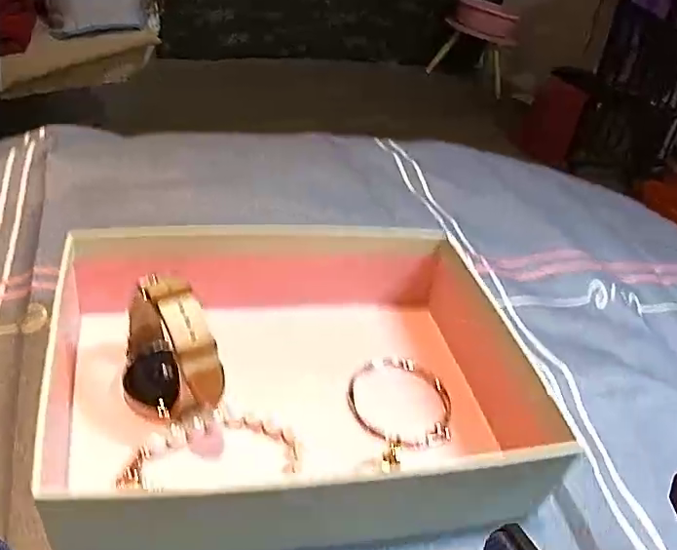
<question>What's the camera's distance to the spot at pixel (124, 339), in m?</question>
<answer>0.282 m</answer>
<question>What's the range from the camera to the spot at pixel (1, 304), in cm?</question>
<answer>29.6 cm</answer>
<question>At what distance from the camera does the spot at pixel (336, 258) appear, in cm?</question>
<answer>31.7 cm</answer>
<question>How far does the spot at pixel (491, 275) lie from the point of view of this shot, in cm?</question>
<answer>40.5 cm</answer>
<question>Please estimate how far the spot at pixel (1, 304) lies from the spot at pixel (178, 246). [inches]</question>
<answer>4.4 in</answer>
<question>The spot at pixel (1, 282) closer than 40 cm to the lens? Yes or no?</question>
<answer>Yes</answer>
